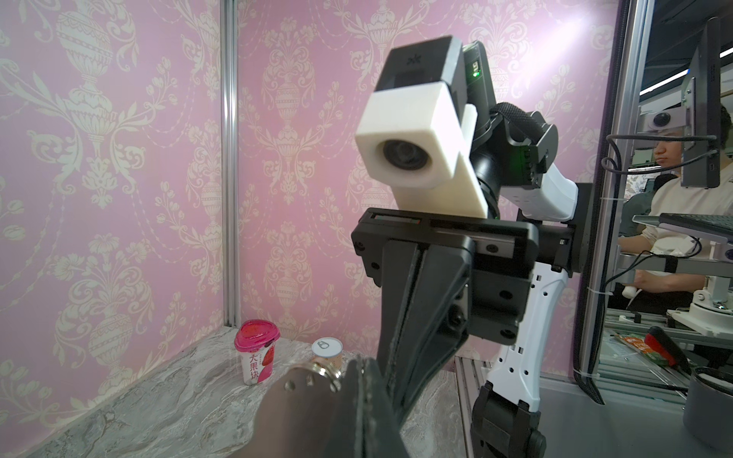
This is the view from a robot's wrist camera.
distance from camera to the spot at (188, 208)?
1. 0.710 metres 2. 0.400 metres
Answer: 1
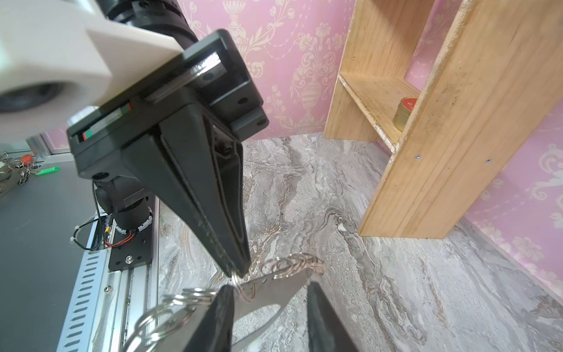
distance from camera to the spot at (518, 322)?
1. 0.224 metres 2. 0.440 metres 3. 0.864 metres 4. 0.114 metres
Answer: 2
